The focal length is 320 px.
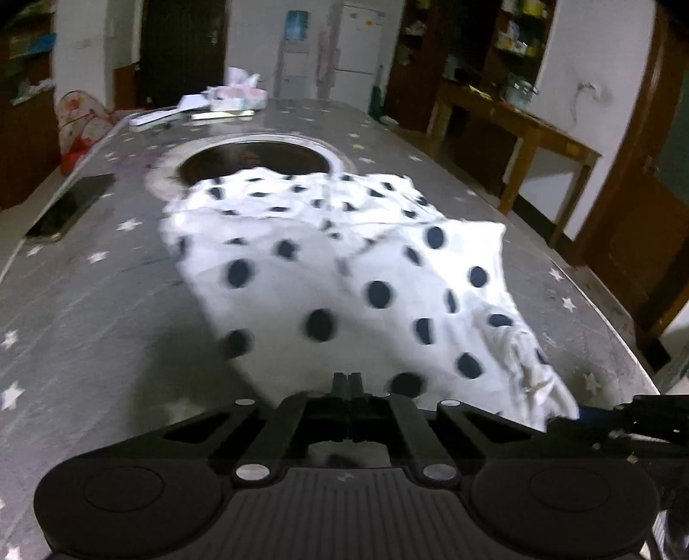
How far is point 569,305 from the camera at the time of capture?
0.311m

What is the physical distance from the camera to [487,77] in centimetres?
207.3

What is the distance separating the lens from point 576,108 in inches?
55.27

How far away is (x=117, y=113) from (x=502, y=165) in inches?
133.85

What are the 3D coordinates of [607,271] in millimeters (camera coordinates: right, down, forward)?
(1780, -216, 1639)

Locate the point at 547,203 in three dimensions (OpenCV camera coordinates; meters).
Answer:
(1.425, -0.701, 1.868)

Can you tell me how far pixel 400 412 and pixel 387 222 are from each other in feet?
0.913

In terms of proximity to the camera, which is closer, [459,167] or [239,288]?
[239,288]

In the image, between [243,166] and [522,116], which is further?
[522,116]

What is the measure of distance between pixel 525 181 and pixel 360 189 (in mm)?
2247

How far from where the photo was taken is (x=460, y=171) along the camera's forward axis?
8.592 feet

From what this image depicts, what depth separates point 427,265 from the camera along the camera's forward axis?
0.253 m

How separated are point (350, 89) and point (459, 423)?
383.6cm

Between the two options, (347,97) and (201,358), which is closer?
(201,358)

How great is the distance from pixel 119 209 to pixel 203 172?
14.1 cm

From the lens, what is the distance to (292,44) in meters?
2.761

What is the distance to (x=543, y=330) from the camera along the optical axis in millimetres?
272

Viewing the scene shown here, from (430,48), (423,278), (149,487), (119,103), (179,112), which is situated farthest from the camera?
(430,48)

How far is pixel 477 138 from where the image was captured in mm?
2383

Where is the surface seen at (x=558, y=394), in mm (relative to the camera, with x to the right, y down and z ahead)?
(147, 64, 181)

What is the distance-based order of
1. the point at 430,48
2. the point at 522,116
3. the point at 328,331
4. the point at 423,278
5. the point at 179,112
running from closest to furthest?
the point at 328,331 → the point at 423,278 → the point at 179,112 → the point at 522,116 → the point at 430,48

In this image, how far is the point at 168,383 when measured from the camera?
180 millimetres

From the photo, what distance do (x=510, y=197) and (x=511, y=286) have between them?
133.7 centimetres
